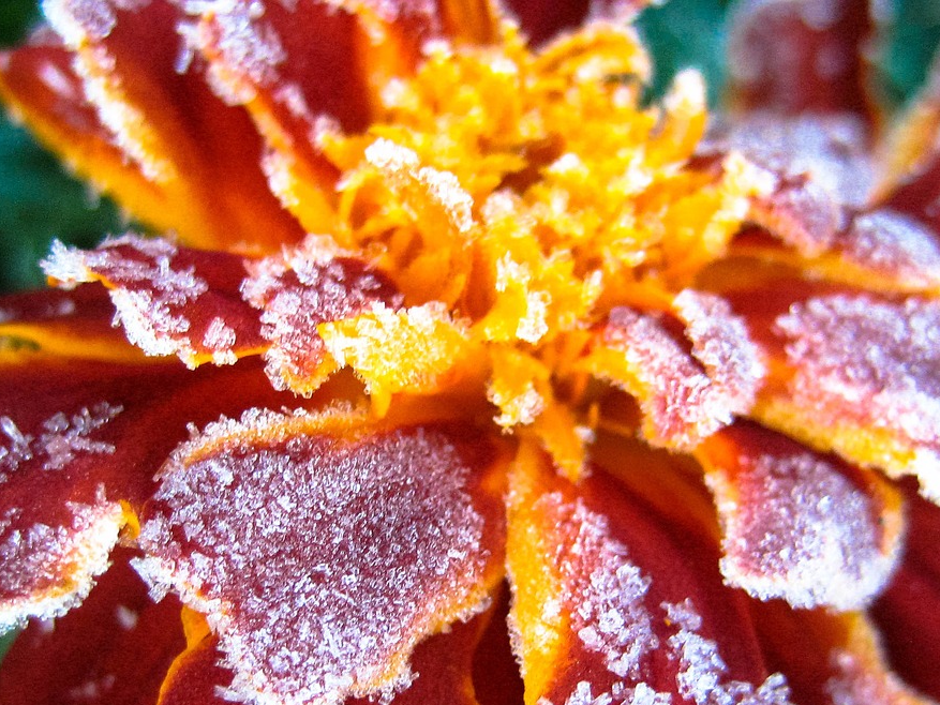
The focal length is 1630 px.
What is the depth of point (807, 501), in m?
0.06
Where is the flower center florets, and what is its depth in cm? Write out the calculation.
Position in the image: (524, 220)
Edges: (363, 380), (697, 76)
Apparent size = √((697 - 363)² + (380 - 76)²) = 452 px
Physical size ≈ 1.6 cm
Depth = focal length · physical size / apparent size = 1630 · 1.6 / 452 = 5.8 cm
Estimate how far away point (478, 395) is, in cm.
5.9
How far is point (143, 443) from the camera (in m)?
0.05
